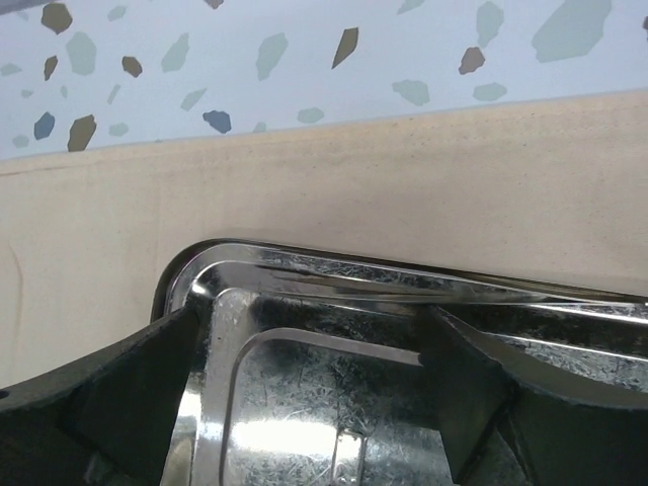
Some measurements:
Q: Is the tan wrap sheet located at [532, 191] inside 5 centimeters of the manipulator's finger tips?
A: No
